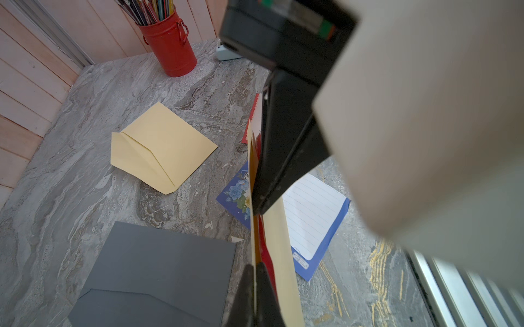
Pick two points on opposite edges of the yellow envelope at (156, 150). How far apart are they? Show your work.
Physical size ≈ 14.4 cm
Opposite edges: (136, 176), (181, 118)
Size in pixels = √((181 - 136)² + (176 - 118)²) = 73 px
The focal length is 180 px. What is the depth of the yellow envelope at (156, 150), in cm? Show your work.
Depth = focal length × physical size / size in pixels = 180 × 14.4 / 73 = 35.5 cm
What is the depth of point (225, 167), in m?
0.331
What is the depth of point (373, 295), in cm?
22.0
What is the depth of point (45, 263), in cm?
29.9
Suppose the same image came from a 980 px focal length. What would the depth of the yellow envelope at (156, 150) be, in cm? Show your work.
Depth = focal length × physical size / size in pixels = 980 × 14.4 / 73 = 193.3 cm
